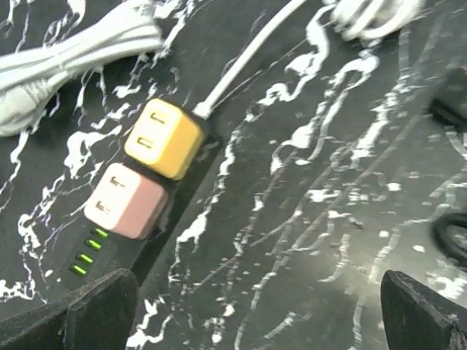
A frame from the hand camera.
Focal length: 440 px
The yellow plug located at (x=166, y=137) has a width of 4 cm.
